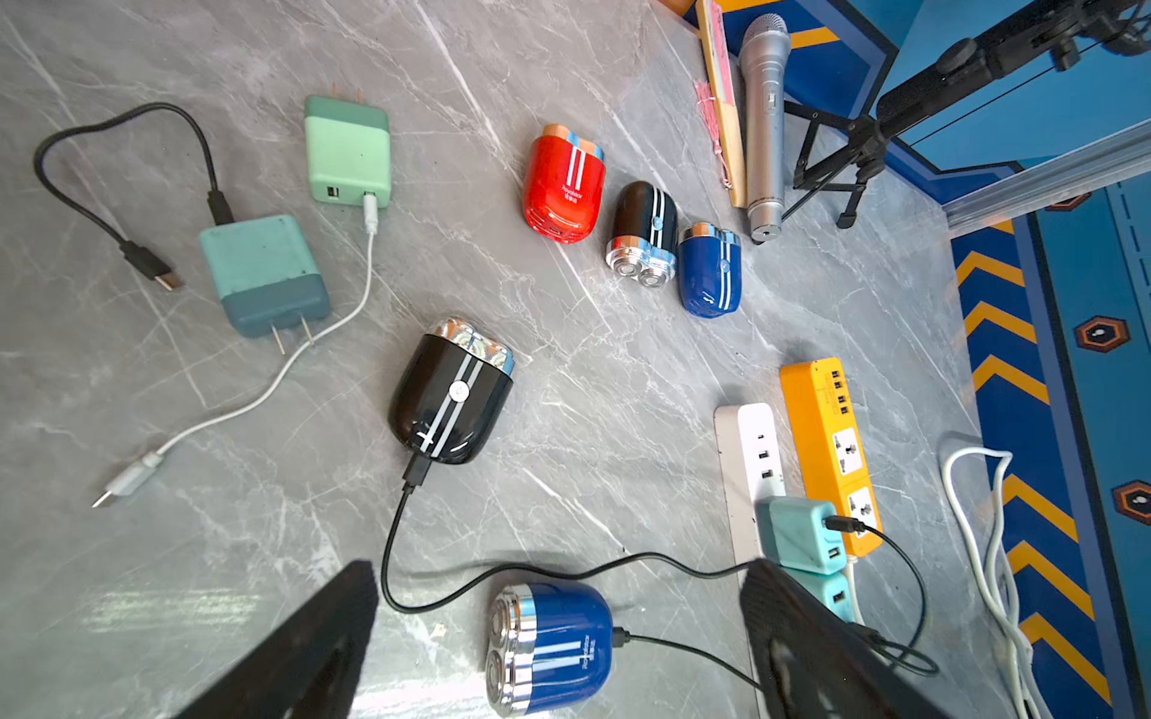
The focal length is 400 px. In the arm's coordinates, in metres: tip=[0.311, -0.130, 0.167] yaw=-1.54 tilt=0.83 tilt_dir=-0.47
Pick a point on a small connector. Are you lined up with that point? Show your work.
Small connector: at (418, 471)
Spot straight below the gripper: (436, 510)
Gap right in the image ≈ -0.014 m
Gap up in the image ≈ 0.020 m
Image right, in the arm's axes = (cos(yaw), sin(yaw)) = (cos(-1.54), sin(-1.54)) = (0.031, -1.000)
Image up, in the arm's axes = (-sin(yaw), cos(yaw)) = (1.000, 0.031)
Move = gap right · image right + gap up · image up = -0.014 · (0.031, -1.000) + 0.020 · (1.000, 0.031) = (0.020, 0.015) m
New position = tip + move = (0.311, -0.130) + (0.020, 0.015) = (0.331, -0.115) m
Distance to move = √(0.020² + 0.015²) = 0.025 m
Lined up (within 0.02 m)? 0.025 ≥ 0.02, so no
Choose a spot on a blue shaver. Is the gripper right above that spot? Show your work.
Blue shaver: at (548, 647)
Spot straight below the gripper: (436, 510)
Gap right in the image ≈ 0.055 m
Gap up in the image ≈ -0.063 m
Image right, in the arm's axes = (cos(yaw), sin(yaw)) = (cos(-1.54), sin(-1.54)) = (0.031, -1.000)
Image up, in the arm's axes = (-sin(yaw), cos(yaw)) = (1.000, 0.031)
Move = gap right · image right + gap up · image up = 0.055 · (0.031, -1.000) + (-0.063) · (1.000, 0.031) = (-0.061, -0.057) m
New position = tip + move = (0.311, -0.130) + (-0.061, -0.057) = (0.250, -0.187) m
Distance to move = √((-0.061)² + (-0.057)²) = 0.083 m
Lined up (within 0.02 m)? 0.083 ≥ 0.02, so no
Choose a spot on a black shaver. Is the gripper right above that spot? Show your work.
Black shaver: at (451, 393)
Spot straight below the gripper: (436, 510)
Gap right in the image ≈ -0.003 m
Gap up in the image ≈ 0.057 m
Image right, in the arm's axes = (cos(yaw), sin(yaw)) = (cos(-1.54), sin(-1.54)) = (0.031, -1.000)
Image up, in the arm's axes = (-sin(yaw), cos(yaw)) = (1.000, 0.031)
Move = gap right · image right + gap up · image up = -0.003 · (0.031, -1.000) + 0.057 · (1.000, 0.031) = (0.057, 0.005) m
New position = tip + move = (0.311, -0.130) + (0.057, 0.005) = (0.368, -0.125) m
Distance to move = √(0.057² + 0.005²) = 0.057 m
Lined up (within 0.02 m)? 0.057 ≥ 0.02, so no
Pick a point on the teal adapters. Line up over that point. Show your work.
Teal adapters: at (800, 536)
Spot straight below the gripper: (436, 510)
Gap right in the image ≈ 0.227 m
Gap up in the image ≈ -0.023 m
Image right, in the arm's axes = (cos(yaw), sin(yaw)) = (cos(-1.54), sin(-1.54)) = (0.031, -1.000)
Image up, in the arm's axes = (-sin(yaw), cos(yaw)) = (1.000, 0.031)
Move = gap right · image right + gap up · image up = 0.227 · (0.031, -1.000) + (-0.023) · (1.000, 0.031) = (-0.016, -0.228) m
New position = tip + move = (0.311, -0.130) + (-0.016, -0.228) = (0.295, -0.358) m
Distance to move = √((-0.016)² + (-0.228)²) = 0.229 m
Lined up to begin with (within 0.02 m)? 0.229 ≥ 0.02, so no
